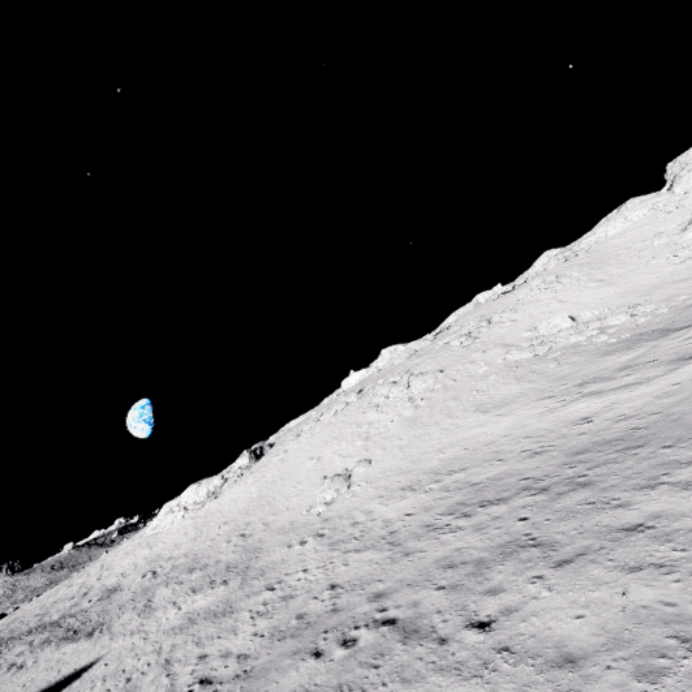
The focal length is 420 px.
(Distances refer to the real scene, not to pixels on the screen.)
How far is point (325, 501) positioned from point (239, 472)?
21.0 meters

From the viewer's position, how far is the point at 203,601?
856 inches

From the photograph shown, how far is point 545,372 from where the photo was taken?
27888 mm

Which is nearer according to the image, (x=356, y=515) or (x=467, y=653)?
(x=467, y=653)

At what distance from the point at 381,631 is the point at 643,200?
70.3 metres

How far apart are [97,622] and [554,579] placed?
91.0 feet

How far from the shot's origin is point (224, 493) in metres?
42.8

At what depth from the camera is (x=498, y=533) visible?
13175 mm

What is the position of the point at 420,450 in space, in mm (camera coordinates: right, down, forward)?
(4641, 6531, 26650)

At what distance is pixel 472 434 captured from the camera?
24757 mm

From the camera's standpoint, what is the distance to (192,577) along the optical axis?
25891 mm

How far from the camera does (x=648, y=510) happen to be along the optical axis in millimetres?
10496

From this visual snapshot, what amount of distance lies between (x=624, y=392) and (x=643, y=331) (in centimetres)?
1007

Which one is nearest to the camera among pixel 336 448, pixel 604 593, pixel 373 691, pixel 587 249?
pixel 604 593

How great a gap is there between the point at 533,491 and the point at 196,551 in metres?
25.2

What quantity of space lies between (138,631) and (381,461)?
15.8 meters

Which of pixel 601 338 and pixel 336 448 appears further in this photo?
pixel 336 448

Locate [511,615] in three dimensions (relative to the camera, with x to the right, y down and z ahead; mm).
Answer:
(3589, 5855, 9441)

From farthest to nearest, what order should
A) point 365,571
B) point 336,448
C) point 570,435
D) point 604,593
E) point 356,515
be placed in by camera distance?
point 336,448
point 356,515
point 570,435
point 365,571
point 604,593

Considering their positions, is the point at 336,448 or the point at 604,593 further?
the point at 336,448

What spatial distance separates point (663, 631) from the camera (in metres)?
7.22

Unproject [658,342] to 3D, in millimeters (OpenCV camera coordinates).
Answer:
(17298, -231, 23374)

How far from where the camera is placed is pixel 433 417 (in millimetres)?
30024
